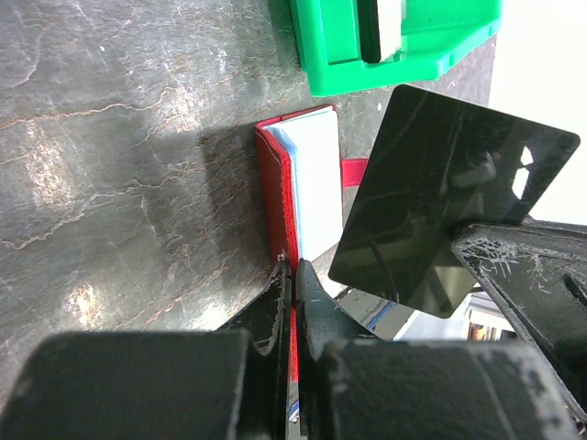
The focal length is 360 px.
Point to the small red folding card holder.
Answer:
(273, 183)

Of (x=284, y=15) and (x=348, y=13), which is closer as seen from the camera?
(x=348, y=13)

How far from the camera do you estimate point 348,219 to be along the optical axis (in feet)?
0.44

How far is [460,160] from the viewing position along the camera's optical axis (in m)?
0.11

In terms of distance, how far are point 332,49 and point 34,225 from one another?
0.490ft

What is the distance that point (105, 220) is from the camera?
0.14 m

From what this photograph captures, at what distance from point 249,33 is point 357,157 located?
0.14 metres

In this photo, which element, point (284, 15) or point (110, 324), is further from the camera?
point (284, 15)

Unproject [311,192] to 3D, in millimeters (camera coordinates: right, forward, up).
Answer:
(8, 235, 19)

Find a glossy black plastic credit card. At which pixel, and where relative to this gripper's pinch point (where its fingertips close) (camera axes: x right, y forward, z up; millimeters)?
(450, 197), offset (52, -31, 27)

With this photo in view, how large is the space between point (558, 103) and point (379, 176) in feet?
2.27

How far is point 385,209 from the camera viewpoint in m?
0.13

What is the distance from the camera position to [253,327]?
80 millimetres

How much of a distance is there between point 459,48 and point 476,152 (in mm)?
127

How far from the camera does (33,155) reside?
11.7 cm

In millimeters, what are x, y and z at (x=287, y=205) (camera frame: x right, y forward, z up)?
(-4, 131, 6)

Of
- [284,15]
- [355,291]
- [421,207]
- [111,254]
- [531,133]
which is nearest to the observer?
[531,133]

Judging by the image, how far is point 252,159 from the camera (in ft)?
0.65

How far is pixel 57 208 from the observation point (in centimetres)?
12.5
